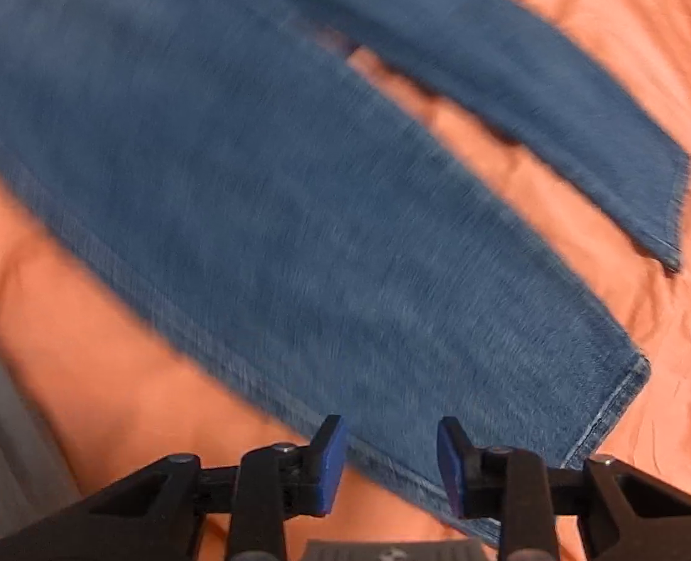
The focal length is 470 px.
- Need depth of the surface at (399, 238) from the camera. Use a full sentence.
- The estimated depth of the surface at (399, 238) from the camera is 25.7 cm.
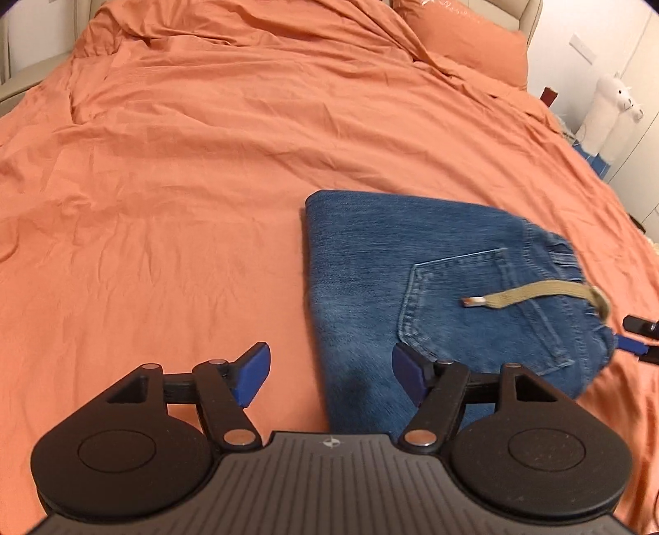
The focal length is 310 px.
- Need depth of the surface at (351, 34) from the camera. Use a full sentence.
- The estimated depth of the surface at (351, 34) from the camera is 61.8 cm.
